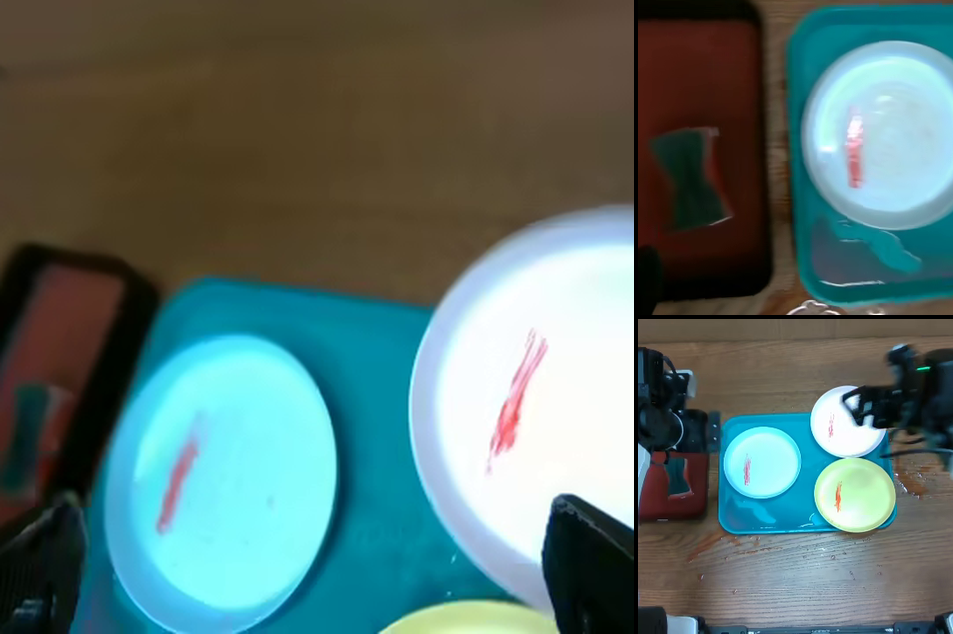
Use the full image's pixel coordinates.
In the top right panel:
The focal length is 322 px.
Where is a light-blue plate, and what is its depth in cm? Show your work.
Pixel: (896, 133)
Edge pixels: (895, 42), (895, 229)
Apparent size = 229 - 42 = 187 px
Real size ≈ 19.3 cm
Depth = focal length × real size / apparent size = 322 × 19.3 / 187 = 33.2 cm
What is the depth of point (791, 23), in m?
0.327
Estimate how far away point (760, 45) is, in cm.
32.3
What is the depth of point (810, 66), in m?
0.329
